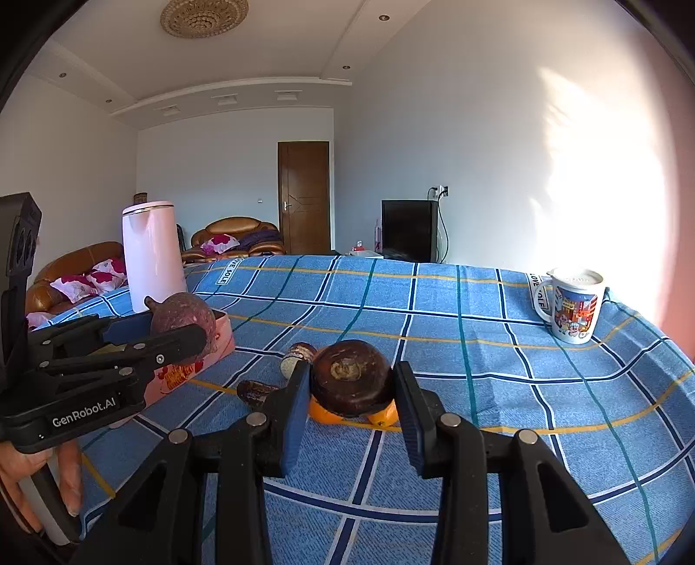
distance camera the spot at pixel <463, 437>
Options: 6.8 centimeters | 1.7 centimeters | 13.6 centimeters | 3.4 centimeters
6.8 centimeters
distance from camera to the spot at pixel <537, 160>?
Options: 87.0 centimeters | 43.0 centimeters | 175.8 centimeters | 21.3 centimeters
87.0 centimeters
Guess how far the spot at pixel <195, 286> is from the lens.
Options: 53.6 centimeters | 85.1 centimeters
53.6 centimeters
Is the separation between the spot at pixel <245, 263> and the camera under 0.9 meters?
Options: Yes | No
Yes
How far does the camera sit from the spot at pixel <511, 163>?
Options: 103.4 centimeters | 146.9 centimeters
103.4 centimeters
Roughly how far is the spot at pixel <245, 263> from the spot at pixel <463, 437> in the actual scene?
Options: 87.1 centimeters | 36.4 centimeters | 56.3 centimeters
56.3 centimeters
